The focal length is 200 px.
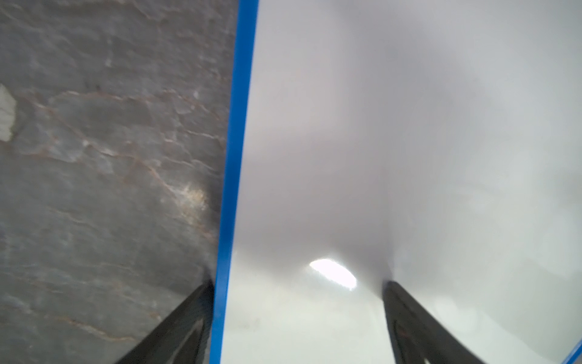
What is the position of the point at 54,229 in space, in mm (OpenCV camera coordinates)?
(-96, 19, 82)

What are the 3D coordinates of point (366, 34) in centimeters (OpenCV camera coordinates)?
(2.3, -4.3, 6.5)

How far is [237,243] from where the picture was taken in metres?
0.087

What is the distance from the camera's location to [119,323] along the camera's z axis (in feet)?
0.324

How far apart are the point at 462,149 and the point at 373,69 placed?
45 mm

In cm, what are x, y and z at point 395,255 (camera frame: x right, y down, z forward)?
(4.6, 3.2, 9.3)

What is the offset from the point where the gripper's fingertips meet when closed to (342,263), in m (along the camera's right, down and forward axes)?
(0.022, -0.015, -0.002)

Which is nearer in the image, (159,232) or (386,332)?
(159,232)

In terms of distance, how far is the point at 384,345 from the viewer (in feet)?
0.362

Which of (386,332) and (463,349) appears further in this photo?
(386,332)

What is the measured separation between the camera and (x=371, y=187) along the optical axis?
83mm

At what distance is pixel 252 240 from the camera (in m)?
0.087

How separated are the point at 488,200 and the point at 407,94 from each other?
5.6 centimetres

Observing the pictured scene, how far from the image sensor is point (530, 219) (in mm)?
87

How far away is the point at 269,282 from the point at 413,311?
0.058 m

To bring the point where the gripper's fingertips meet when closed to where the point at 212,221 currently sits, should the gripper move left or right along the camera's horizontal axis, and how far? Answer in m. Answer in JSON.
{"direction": "left", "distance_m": 0.033}

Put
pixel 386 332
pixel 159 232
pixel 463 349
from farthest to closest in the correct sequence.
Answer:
pixel 386 332 > pixel 159 232 > pixel 463 349

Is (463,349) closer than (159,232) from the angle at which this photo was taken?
Yes

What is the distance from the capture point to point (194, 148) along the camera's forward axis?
2.94 inches

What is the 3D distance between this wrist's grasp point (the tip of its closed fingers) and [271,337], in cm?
2.8

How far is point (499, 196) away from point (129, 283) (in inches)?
6.39

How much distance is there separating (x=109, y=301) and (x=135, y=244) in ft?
0.113

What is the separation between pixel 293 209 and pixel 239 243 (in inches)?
1.06

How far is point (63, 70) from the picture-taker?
6.5 centimetres

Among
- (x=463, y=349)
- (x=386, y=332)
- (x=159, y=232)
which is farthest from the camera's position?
(x=386, y=332)

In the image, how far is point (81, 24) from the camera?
61 mm

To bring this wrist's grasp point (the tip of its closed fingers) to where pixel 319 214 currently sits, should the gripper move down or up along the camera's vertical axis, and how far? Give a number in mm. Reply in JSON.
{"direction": "up", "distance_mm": 37}
